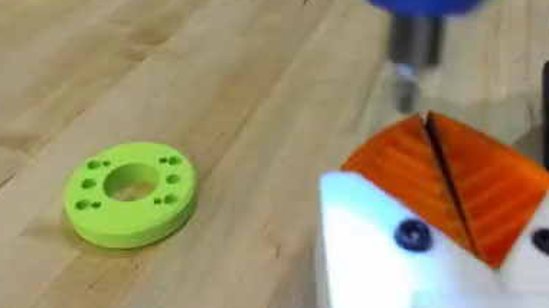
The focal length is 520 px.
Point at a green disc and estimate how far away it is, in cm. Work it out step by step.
Location: (128, 190)
Edges: (65, 195), (193, 195)
Size in the image = 193 - 65 = 128 px
Physical size ~ 8.5 cm
Depth = focal length * physical size / size in the image = 520 * 8.5 / 128 = 34.5 cm
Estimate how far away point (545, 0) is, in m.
0.68
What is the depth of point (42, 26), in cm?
56.8
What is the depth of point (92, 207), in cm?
35.0
